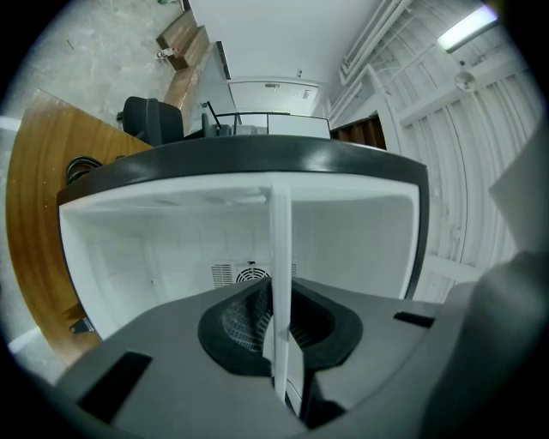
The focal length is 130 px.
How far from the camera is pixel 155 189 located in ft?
0.222

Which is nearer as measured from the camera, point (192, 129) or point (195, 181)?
point (195, 181)

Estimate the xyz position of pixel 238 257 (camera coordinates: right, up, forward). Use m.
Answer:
(-0.078, -0.084, 0.258)

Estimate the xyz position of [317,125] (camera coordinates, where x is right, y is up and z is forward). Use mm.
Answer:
(568, 1236, 1474)

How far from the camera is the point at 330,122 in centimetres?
229.2

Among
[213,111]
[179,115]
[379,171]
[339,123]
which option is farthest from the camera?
[339,123]

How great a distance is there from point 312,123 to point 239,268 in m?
1.909

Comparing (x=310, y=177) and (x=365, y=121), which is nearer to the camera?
(x=310, y=177)

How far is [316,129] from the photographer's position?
58.02 inches

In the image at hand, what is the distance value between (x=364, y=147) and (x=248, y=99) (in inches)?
146.08

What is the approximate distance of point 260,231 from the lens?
260 millimetres

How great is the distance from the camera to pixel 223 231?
0.254 m

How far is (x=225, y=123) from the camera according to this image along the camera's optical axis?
1758 mm

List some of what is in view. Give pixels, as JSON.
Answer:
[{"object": "shelf", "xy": [280, 283]}]

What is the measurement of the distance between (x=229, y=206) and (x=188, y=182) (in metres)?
0.190

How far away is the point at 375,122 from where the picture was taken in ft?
4.275

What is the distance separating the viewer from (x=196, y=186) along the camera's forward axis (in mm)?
71

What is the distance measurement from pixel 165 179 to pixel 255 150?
0.063 m
